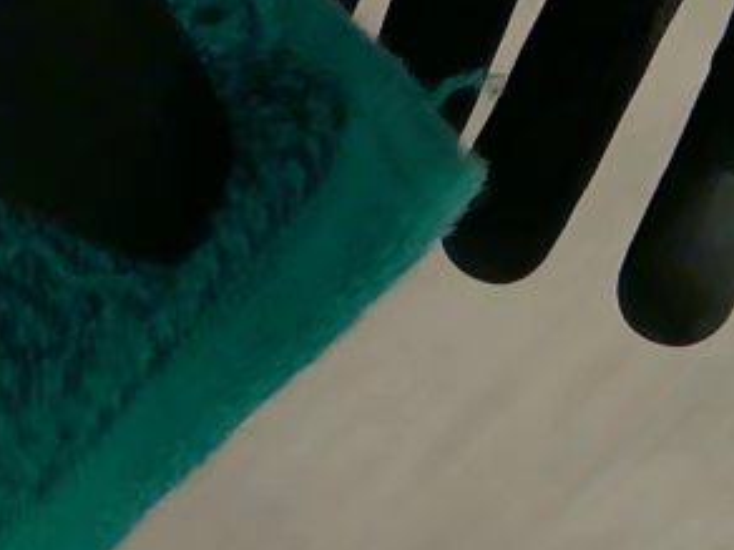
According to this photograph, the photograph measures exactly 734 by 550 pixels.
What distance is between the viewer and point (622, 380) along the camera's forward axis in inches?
20.54

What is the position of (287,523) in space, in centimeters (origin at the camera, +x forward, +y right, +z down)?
(52.4, -4.2, 13.3)

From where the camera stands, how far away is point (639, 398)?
521 mm

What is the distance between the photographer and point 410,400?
526 mm

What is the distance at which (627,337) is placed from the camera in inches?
20.59

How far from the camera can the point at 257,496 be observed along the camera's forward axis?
52.6 centimetres

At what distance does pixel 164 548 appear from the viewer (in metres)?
0.527

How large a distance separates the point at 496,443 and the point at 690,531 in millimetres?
112

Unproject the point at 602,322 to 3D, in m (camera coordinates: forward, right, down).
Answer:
(0.523, 0.124, 0.026)

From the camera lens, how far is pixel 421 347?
0.527 m

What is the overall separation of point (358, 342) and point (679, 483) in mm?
185

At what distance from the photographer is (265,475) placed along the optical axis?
0.526 meters

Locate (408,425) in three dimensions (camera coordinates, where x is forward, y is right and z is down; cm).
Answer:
(52.5, 2.2, 8.0)

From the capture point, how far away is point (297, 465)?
52.6cm
